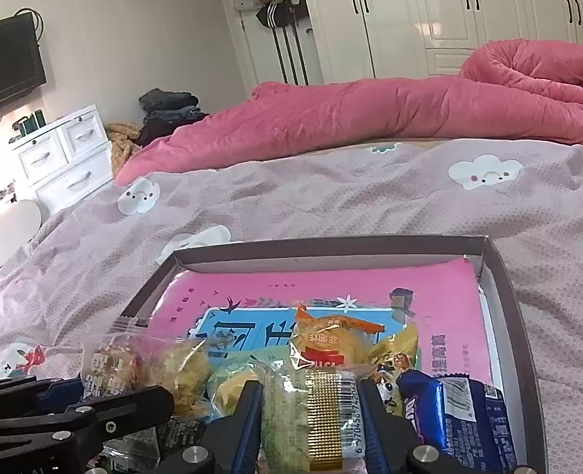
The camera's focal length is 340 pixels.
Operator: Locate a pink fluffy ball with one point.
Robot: no pink fluffy ball in view
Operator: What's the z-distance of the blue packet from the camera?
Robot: about 11.5 centimeters
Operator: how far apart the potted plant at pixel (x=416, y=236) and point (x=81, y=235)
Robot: not visible
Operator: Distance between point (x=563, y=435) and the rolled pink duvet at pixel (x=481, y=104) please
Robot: about 62.7 centimeters
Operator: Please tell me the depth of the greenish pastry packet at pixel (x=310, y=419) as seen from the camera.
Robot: about 9.2 centimeters
